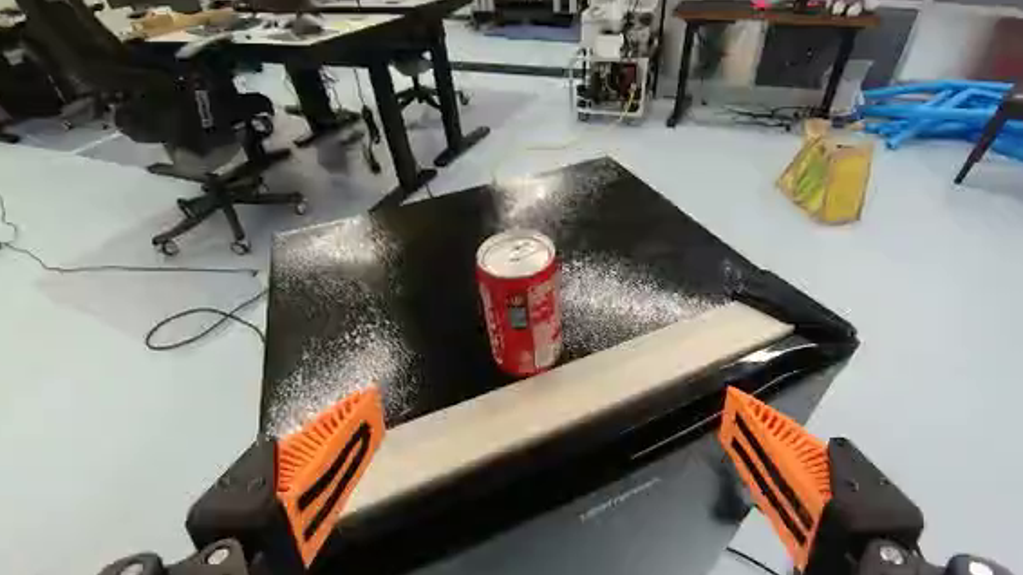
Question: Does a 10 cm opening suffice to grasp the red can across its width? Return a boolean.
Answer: True

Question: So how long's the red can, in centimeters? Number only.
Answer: 11.6

